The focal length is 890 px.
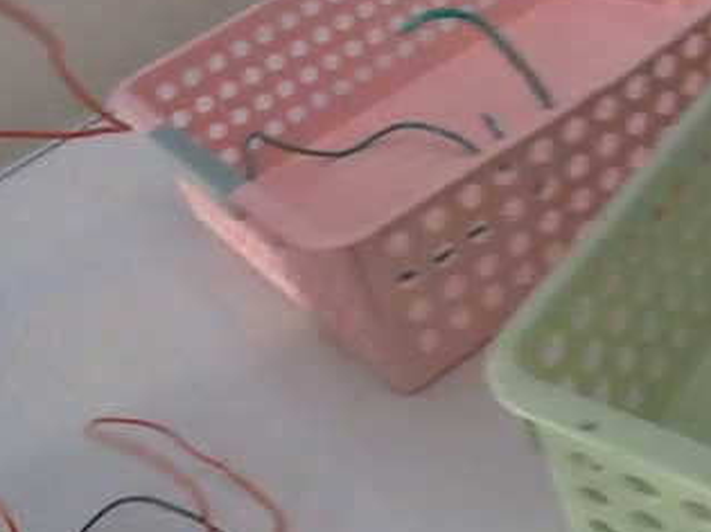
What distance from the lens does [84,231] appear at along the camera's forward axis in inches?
19.54

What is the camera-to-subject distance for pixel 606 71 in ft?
1.494

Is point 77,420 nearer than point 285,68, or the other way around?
point 77,420

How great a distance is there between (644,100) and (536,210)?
54 millimetres

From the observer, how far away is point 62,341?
1.379 feet

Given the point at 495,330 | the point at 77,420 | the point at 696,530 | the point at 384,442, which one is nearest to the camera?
the point at 696,530

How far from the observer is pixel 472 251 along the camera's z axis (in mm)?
304

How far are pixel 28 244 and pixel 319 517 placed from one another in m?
0.291

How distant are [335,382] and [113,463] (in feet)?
0.307

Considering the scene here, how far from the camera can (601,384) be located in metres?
0.253

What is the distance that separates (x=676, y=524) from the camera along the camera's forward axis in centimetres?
20.7

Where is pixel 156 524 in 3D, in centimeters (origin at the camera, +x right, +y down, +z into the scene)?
(-7.2, 9.3, 31.4)

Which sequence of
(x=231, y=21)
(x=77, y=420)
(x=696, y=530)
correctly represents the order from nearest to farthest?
(x=696, y=530) < (x=77, y=420) < (x=231, y=21)

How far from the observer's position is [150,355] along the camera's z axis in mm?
392

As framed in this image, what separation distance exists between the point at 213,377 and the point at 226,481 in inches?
2.26

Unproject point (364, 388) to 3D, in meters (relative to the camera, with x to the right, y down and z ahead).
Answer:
(0.003, 0.047, 0.336)

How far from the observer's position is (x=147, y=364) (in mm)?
387

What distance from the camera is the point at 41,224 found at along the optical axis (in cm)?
51.9

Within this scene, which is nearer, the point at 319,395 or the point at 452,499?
the point at 452,499

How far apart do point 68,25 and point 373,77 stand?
1.007 ft

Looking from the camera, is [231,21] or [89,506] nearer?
[89,506]

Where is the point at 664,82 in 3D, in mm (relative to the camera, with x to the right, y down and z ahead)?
(108, -64, 317)

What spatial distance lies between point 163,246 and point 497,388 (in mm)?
287
